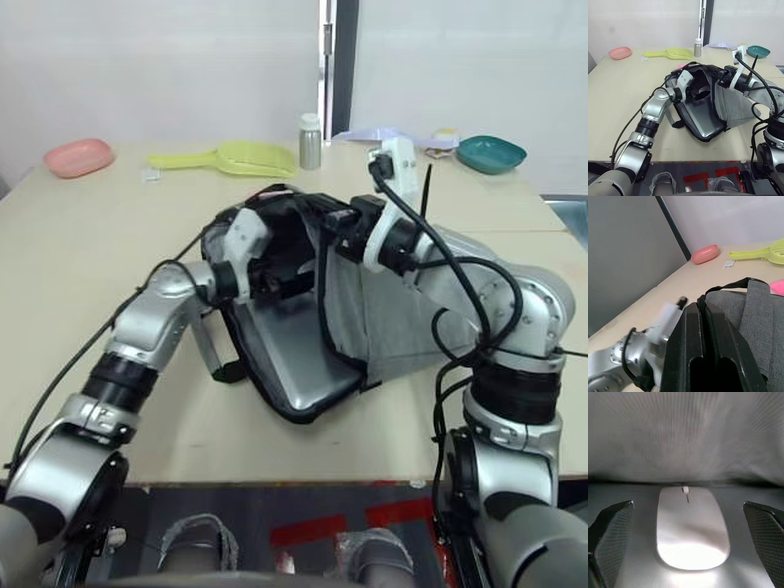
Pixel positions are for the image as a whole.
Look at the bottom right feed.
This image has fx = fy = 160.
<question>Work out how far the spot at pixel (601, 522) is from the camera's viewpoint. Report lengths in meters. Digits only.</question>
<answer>0.066</answer>
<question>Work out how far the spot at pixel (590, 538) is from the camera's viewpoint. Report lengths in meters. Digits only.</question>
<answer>0.058</answer>
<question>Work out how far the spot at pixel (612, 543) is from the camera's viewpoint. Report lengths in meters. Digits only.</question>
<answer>0.066</answer>
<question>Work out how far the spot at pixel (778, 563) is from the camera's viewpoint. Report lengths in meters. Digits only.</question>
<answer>0.072</answer>
